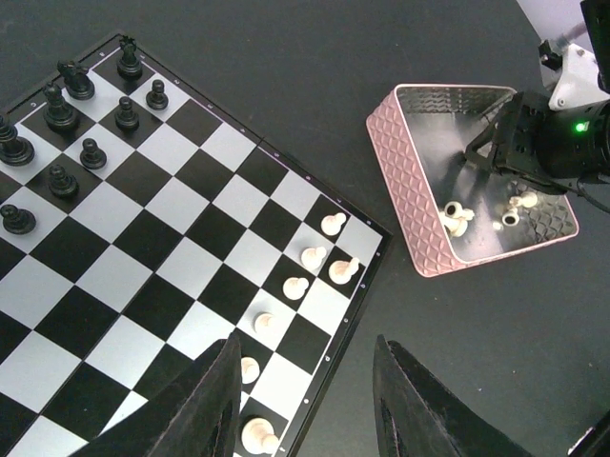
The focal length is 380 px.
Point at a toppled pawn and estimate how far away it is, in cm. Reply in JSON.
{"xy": [17, 221], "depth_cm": 21.4}
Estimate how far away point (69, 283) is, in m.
0.221
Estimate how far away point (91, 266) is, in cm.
22.8
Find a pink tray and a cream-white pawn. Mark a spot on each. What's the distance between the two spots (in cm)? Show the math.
Pink tray: pixel (422, 128), depth ~ 39.4 cm
Cream-white pawn: pixel (331, 224), depth ~ 29.1 cm
Gap in the image plane ~ 14.7 cm
Depth gap = 39.4 - 29.1 = 10.3 cm
Distance = sqrt(gap in the image plane**2 + depth gap**2) = sqrt(14.7**2 + 10.3**2) = 17.9 cm
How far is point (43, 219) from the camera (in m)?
0.227
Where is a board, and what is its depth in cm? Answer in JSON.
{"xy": [178, 240], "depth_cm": 25.3}
